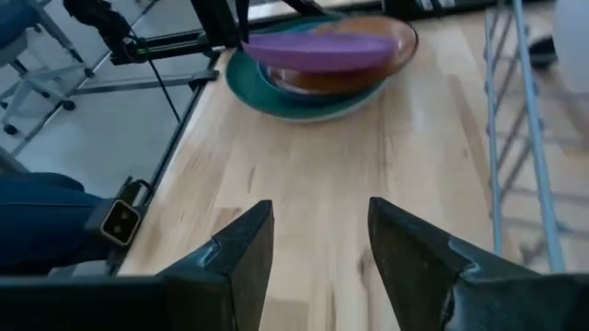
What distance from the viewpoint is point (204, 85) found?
1.832 ft

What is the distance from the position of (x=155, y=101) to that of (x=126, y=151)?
42.4 cm

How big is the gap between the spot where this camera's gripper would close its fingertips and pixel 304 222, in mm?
230

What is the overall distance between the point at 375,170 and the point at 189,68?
2009 mm

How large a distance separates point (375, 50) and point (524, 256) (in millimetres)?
260

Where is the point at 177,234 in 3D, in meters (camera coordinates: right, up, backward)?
(-0.143, -0.084, -0.362)

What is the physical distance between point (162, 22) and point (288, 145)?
274.7 cm

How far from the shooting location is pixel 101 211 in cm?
34.1

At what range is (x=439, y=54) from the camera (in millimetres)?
465

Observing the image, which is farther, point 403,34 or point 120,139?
point 120,139

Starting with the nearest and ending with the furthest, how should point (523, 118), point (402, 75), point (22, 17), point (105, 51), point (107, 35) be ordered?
1. point (523, 118)
2. point (402, 75)
3. point (107, 35)
4. point (22, 17)
5. point (105, 51)

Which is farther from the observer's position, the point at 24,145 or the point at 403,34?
the point at 24,145

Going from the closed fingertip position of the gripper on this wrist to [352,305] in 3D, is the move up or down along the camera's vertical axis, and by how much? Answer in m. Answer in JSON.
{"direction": "down", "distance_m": 0.109}

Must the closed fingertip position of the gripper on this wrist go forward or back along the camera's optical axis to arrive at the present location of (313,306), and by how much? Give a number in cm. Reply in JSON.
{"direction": "forward", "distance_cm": 16.9}

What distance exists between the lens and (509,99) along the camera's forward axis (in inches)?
14.91

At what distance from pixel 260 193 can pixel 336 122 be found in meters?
0.147

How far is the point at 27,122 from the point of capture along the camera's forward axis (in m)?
2.109

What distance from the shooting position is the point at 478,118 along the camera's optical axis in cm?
37.1

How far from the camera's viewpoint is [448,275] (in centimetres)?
5.9

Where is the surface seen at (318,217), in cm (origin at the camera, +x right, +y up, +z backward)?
(2.7, -5.8, -33.5)

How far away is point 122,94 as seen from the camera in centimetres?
208.5

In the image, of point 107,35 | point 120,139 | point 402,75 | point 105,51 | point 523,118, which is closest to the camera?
point 523,118

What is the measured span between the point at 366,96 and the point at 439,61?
0.507 ft

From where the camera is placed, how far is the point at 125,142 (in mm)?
1728

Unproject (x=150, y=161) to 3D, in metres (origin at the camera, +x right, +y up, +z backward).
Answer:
(-0.758, 0.022, -1.565)

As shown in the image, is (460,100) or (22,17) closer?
(460,100)

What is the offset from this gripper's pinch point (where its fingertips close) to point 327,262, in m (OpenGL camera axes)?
(0.022, -0.079, -0.192)
